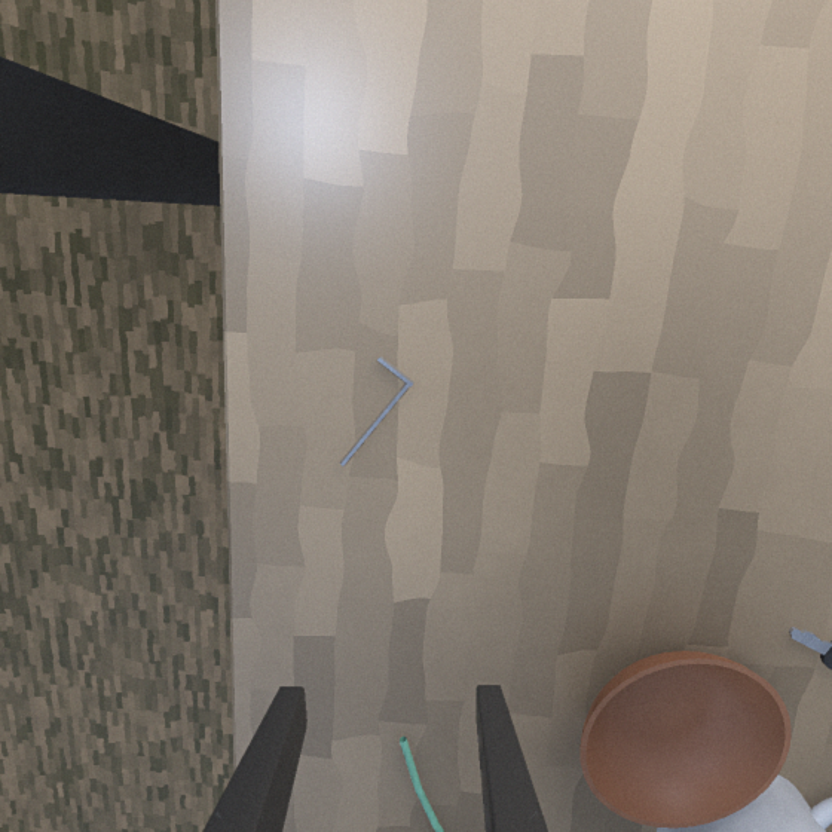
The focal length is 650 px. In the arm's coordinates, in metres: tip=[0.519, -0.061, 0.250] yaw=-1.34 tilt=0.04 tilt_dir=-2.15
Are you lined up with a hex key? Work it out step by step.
Hex key: pixel (384, 412)
Spot straight below the gripper: (403, 420)
Offset right in the image ≈ -0.009 m
Offset up in the image ≈ 0.005 m
Image right, in the arm's axes = (cos(yaw), sin(yaw)) = (cos(-1.34), sin(-1.34)) = (0.229, -0.973)
Image up, in the arm's axes = (-sin(yaw), cos(yaw)) = (0.973, 0.229)
Move = offset right · image right + offset up · image up = -0.009 · (0.229, -0.973) + 0.005 · (0.973, 0.229) = (0.003, 0.010) m
New position = tip + move = (0.519, -0.061) + (0.003, 0.010) = (0.522, -0.051) m
Distance to move = √(0.003² + 0.010²) = 0.010 m
Lined up (within 0.02 m)? 0.010 < 0.02, so yes
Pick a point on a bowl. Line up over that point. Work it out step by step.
Bowl: pixel (684, 739)
Spot straight below the gripper: (403, 420)
Offset right in the image ≈ 0.151 m
Offset up in the image ≈ -0.189 m
Image right, in the arm's axes = (cos(yaw), sin(yaw)) = (cos(-1.34), sin(-1.34)) = (0.229, -0.973)
Image up, in the arm's axes = (-sin(yaw), cos(yaw)) = (0.973, 0.229)
Move = offset right · image right + offset up · image up = 0.151 · (0.229, -0.973) + (-0.189) · (0.973, 0.229) = (-0.149, -0.190) m
New position = tip + move = (0.519, -0.061) + (-0.149, -0.190) = (0.370, -0.251) m
Distance to move = √((-0.149)² + (-0.190)²) = 0.241 m
Lined up to begin with (within 0.02 m)? 0.241 ≥ 0.02, so no
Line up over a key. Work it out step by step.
Key: pixel (813, 644)
Spot straight below the gripper: (403, 420)
Offset right in the image ≈ 0.215 m
Offset up in the image ≈ -0.130 m
Image right, in the arm's axes = (cos(yaw), sin(yaw)) = (cos(-1.34), sin(-1.34)) = (0.229, -0.973)
Image up, in the arm's axes = (-sin(yaw), cos(yaw)) = (0.973, 0.229)
Move = offset right · image right + offset up · image up = 0.215 · (0.229, -0.973) + (-0.130) · (0.973, 0.229) = (-0.077, -0.239) m
New position = tip + move = (0.519, -0.061) + (-0.077, -0.239) = (0.442, -0.300) m
Distance to move = √((-0.077)² + (-0.239)²) = 0.251 m
Lined up to begin with (within 0.02 m)? 0.251 ≥ 0.02, so no
